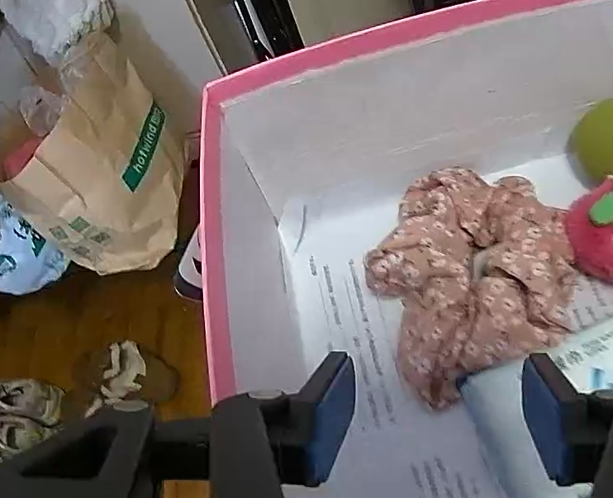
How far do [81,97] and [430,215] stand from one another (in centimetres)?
78.9

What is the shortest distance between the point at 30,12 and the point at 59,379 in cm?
70.1

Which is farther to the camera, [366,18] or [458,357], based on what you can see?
[366,18]

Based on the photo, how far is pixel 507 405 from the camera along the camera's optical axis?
233mm

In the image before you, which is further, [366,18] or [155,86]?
[155,86]

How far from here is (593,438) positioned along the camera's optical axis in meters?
0.10

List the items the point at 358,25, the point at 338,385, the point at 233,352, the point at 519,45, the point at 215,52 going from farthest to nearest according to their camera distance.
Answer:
the point at 215,52
the point at 358,25
the point at 519,45
the point at 233,352
the point at 338,385

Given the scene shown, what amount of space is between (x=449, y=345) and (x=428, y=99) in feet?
0.37

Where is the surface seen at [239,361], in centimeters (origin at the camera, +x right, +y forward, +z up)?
(-2.2, 19.6, -3.6)

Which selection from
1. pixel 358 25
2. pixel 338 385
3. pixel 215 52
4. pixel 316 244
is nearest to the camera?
pixel 338 385

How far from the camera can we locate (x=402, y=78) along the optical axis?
26.3 centimetres

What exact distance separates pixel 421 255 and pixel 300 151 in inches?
3.19

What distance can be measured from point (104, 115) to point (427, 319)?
2.713 feet

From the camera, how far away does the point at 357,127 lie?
11.09 inches

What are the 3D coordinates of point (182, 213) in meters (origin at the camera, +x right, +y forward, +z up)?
(-0.260, 1.267, 0.072)

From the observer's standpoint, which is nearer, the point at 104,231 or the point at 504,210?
the point at 504,210

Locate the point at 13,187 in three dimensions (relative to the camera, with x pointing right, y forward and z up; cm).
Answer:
(-45.7, 87.4, 8.7)

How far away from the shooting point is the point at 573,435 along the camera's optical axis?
0.10 metres

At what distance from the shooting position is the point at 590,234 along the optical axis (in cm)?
24.1

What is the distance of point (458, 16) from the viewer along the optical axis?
0.794ft

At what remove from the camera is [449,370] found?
24.9 centimetres

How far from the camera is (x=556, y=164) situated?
0.992 feet

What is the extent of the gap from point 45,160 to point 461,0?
64.4 centimetres
